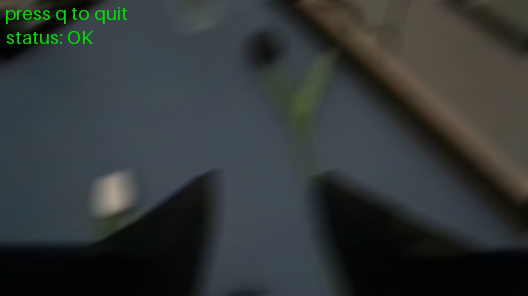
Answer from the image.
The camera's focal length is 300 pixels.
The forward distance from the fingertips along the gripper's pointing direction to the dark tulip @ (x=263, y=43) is 28.2cm.
